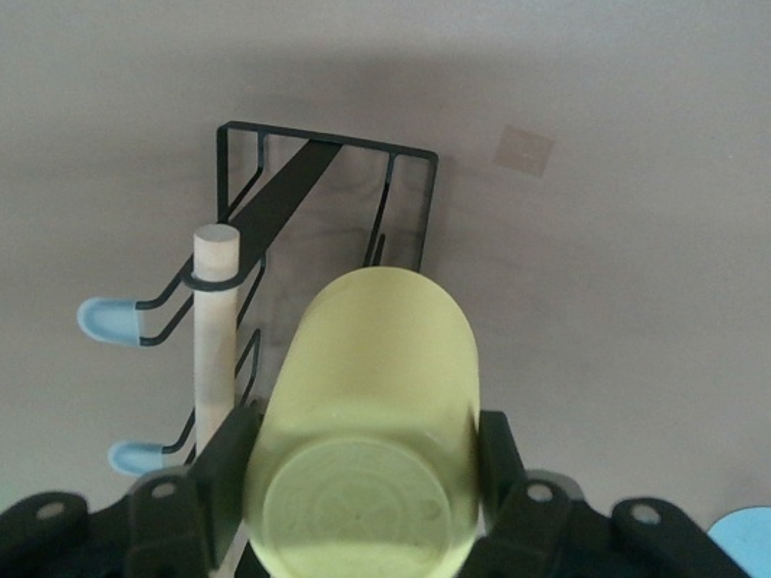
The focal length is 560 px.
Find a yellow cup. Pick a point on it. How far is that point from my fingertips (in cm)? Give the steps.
Where the fingertips would meet: at (371, 437), depth ≈ 16.4 cm
Yellow cup: at (371, 426), depth ≈ 12.9 cm
Forward = object depth − fingertip depth = 12.9 − 16.4 = -3.5 cm
Right of the fingertips ≈ 0.2 cm
Down from the fingertips ≈ -1.5 cm
Total distance = √(forward² + right² + down²) = √((-3.5)² + 0.2² + (-1.5)²) = 3.8 cm
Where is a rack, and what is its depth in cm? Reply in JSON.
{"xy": [287, 190], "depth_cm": 24.5}
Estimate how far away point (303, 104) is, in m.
0.327
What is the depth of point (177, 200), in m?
0.360
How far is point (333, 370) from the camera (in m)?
0.149
